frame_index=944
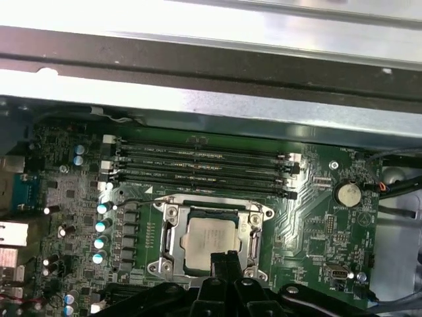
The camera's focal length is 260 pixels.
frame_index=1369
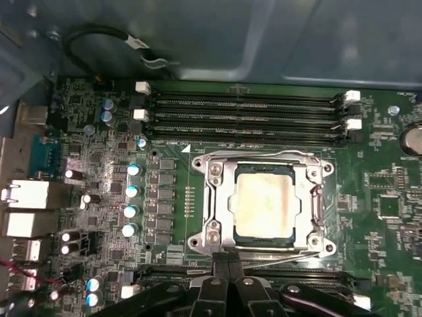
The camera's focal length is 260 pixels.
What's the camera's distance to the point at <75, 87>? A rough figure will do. approx. 197 mm
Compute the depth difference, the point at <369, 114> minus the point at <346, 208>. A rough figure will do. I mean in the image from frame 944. approx. -152 mm
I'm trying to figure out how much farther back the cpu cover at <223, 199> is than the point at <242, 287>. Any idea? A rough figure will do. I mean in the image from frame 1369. approx. 72 mm
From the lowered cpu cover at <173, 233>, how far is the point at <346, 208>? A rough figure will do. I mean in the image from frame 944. approx. 149 mm
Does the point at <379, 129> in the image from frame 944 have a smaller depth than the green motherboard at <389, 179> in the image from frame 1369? yes
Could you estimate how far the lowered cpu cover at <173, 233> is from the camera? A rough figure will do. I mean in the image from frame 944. approx. 213 mm
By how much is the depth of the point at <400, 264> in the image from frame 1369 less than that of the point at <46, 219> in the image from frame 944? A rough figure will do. 33 mm
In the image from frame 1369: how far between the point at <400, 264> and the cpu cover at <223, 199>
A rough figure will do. approx. 132 mm
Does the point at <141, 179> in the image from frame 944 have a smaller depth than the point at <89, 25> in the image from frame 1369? no
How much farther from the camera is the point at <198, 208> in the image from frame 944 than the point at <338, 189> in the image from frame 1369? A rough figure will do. 29 mm
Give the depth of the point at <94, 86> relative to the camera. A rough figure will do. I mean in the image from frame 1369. approx. 197 mm
